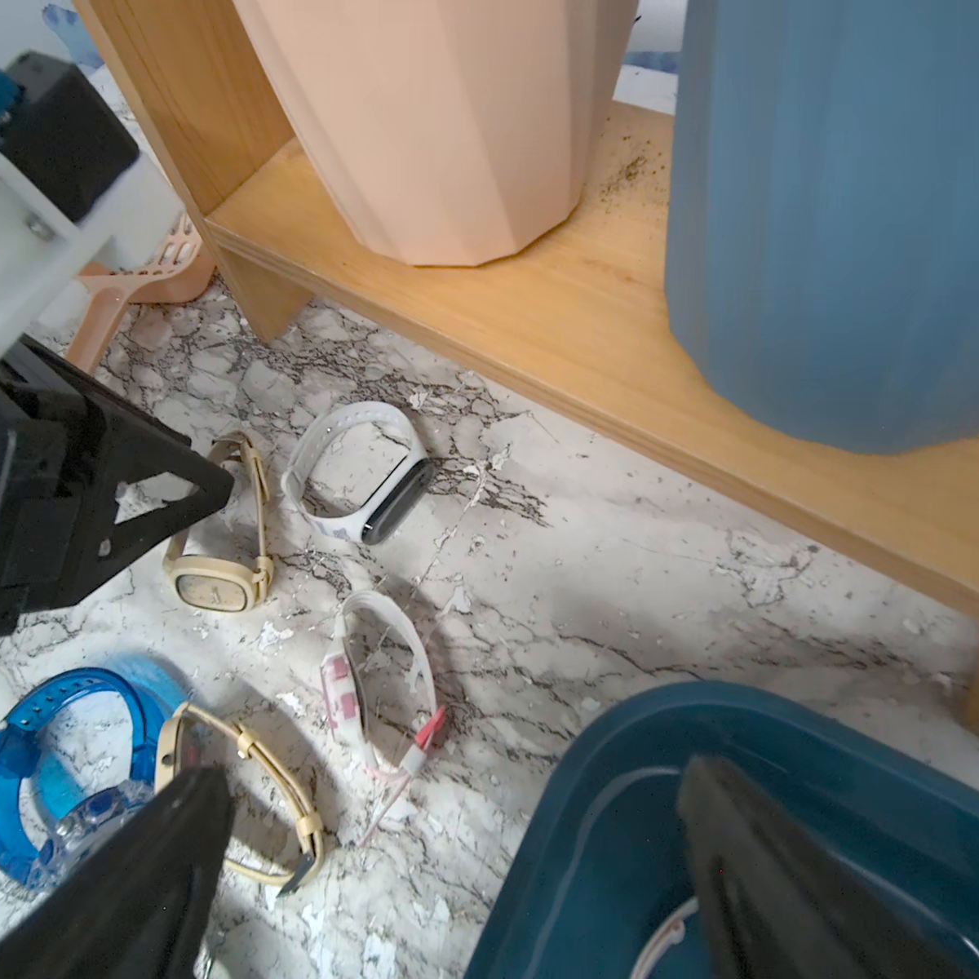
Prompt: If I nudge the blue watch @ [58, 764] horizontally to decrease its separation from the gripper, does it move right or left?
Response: right

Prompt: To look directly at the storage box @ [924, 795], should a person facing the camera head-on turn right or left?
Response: left

